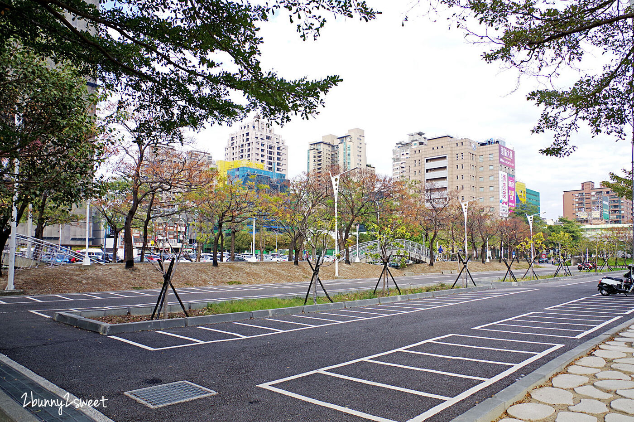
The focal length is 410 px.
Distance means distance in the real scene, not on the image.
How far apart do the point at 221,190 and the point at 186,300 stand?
13590mm

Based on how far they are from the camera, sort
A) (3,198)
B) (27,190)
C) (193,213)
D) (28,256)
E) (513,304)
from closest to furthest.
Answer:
1. (27,190)
2. (3,198)
3. (513,304)
4. (28,256)
5. (193,213)

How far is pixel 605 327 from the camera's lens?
9703 mm

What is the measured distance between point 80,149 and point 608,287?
20.3 m

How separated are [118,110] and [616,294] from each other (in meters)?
21.2

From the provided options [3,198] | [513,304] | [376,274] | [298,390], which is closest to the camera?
[298,390]

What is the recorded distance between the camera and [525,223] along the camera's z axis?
2539 inches

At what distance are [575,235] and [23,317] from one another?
84.5 meters

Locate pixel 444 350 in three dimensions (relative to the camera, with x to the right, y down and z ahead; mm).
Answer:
(2242, 2453, 7125)

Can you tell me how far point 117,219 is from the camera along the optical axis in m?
34.6

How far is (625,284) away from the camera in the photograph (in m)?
17.3

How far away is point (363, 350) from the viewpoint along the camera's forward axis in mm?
7098

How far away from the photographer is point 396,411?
4238 millimetres

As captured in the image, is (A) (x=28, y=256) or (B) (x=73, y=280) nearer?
(B) (x=73, y=280)

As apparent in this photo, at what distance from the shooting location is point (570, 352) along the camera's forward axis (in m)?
6.49

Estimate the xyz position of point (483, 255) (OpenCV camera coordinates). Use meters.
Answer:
(23.08, 6.14, 56.03)

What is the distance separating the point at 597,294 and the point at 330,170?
22033mm

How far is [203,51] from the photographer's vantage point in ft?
23.6

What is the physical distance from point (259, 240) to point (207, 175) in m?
47.8

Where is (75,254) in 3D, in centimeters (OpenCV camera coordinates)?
(-1575, 287, 2647)

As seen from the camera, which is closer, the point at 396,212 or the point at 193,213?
the point at 193,213

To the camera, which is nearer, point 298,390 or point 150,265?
point 298,390

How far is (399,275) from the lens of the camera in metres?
36.9
